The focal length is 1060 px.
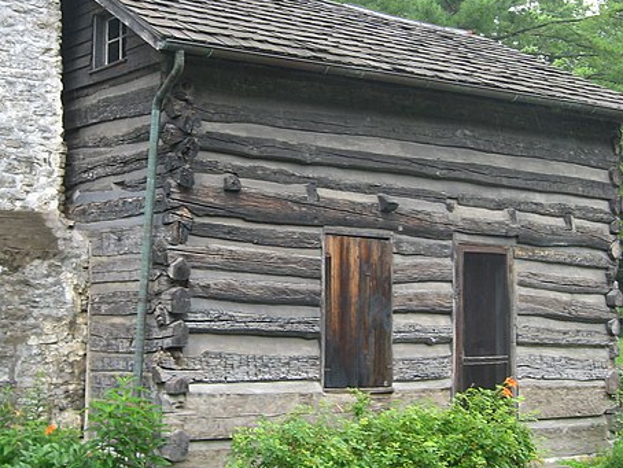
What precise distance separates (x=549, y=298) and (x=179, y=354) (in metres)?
4.98

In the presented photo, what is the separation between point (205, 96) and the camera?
966cm

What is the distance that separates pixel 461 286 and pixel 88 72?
4.61 m

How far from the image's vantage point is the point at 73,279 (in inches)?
413

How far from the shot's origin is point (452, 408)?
9.86m

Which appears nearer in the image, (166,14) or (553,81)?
(166,14)

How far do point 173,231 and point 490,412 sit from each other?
3.38 m

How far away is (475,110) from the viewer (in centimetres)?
1180

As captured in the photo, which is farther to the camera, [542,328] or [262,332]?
[542,328]

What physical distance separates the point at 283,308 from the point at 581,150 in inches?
188

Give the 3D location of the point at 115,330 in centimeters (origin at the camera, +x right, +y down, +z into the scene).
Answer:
(-187, 92, 1005)

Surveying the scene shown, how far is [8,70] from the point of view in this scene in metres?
10.6

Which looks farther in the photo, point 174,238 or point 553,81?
point 553,81

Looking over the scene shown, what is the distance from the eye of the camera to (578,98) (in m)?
12.5

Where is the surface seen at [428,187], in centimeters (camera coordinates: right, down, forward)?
(124, -50, 1135)

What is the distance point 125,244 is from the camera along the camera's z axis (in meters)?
9.99

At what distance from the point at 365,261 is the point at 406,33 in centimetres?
406

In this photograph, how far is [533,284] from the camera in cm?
1222

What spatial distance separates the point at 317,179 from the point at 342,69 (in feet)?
3.66

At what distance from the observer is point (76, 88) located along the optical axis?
438 inches

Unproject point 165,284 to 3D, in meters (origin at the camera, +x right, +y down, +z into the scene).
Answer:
(-1.30, 0.45, 9.37)
